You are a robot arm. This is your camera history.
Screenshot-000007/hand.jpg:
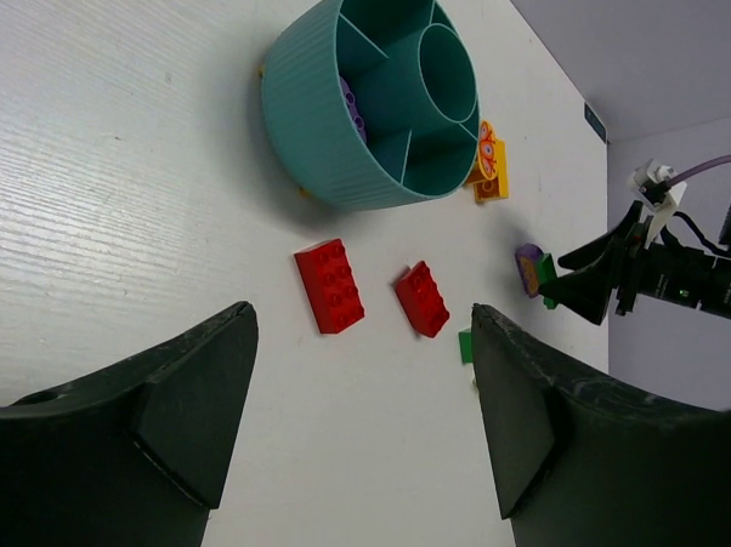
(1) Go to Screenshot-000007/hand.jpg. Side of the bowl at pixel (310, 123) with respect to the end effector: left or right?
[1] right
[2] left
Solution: [2]
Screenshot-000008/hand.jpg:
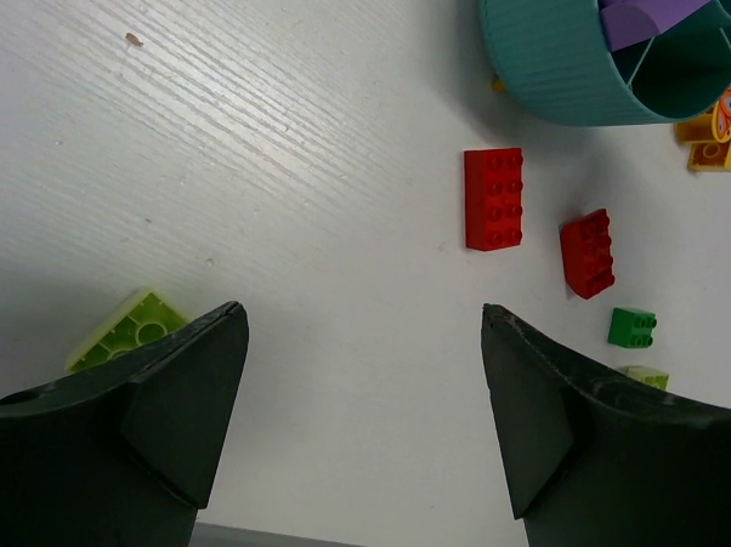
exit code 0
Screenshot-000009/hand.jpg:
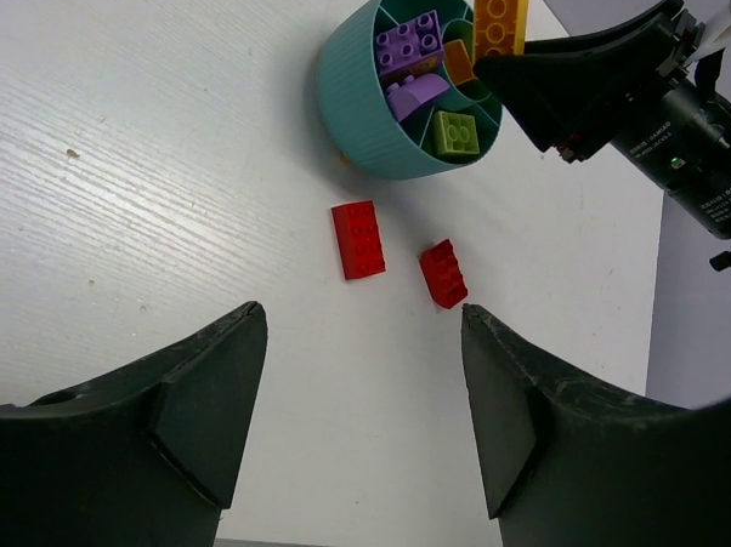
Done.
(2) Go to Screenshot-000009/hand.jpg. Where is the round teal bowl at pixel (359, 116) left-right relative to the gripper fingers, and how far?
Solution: 1.2 cm left
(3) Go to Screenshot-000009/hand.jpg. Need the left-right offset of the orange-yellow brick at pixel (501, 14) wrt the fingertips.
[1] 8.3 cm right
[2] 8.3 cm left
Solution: [1]
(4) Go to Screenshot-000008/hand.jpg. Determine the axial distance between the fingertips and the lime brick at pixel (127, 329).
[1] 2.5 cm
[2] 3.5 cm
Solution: [1]
